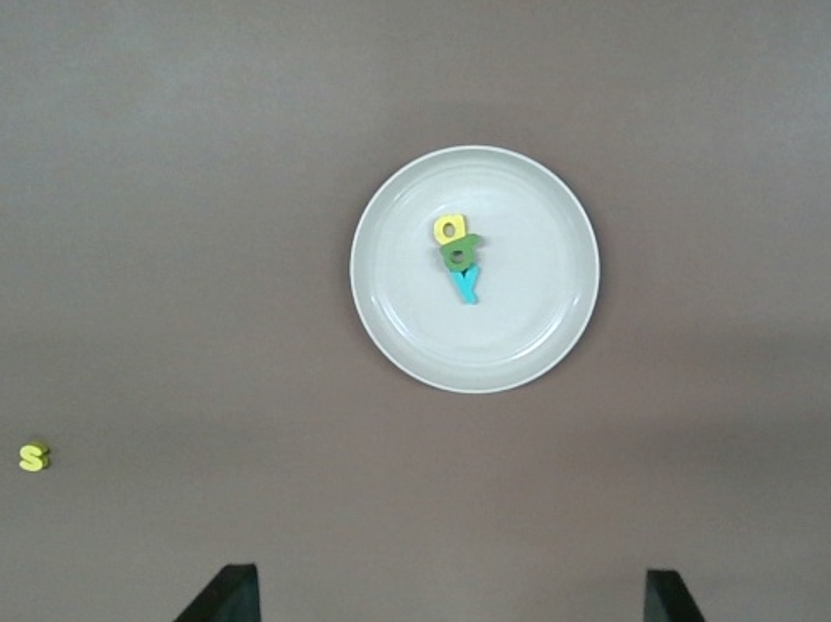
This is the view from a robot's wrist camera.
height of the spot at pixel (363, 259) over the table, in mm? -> 17mm
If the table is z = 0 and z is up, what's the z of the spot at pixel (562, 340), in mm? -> 17mm
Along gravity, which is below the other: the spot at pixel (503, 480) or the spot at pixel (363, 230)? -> the spot at pixel (503, 480)
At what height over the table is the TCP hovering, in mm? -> 401mm
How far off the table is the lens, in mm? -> 546mm
